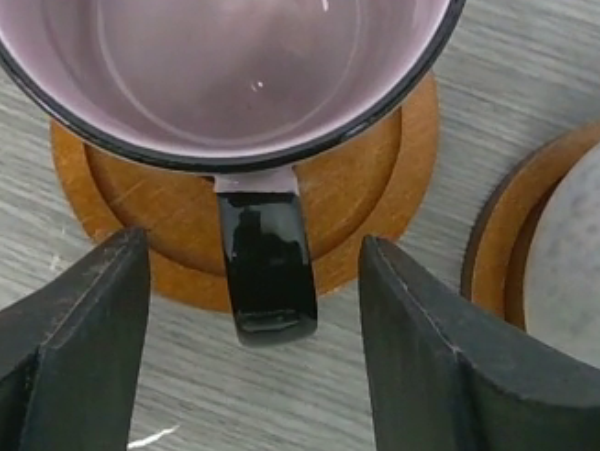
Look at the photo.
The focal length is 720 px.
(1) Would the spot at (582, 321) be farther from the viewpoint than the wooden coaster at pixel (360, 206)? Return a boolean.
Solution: False
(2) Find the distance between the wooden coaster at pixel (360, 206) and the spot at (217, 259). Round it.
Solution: The distance is about 4cm.
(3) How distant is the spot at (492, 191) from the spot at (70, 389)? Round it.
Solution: ~15cm
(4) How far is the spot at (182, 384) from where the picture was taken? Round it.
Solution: It's 21cm away.
